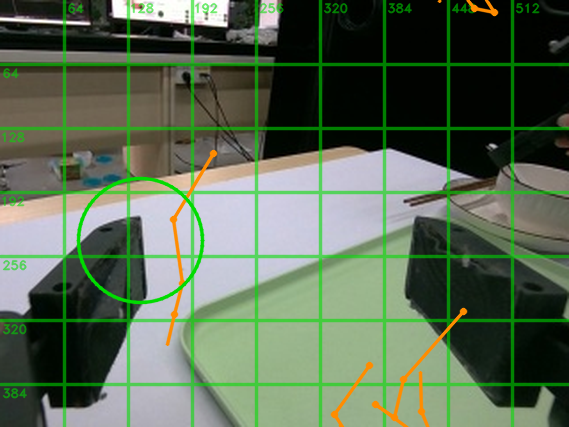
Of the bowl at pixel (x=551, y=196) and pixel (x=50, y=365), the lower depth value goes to pixel (x=50, y=365).
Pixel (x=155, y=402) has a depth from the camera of 8.8 inches.
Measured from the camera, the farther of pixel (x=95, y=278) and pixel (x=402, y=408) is pixel (x=402, y=408).
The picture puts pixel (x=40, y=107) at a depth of 54.8 inches.
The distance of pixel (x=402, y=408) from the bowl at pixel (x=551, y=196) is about 12.6 inches.
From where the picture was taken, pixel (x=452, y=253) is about 3.5 inches away.
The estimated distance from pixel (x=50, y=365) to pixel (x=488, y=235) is 19.5 inches.
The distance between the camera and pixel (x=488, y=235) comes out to 18.7 inches.
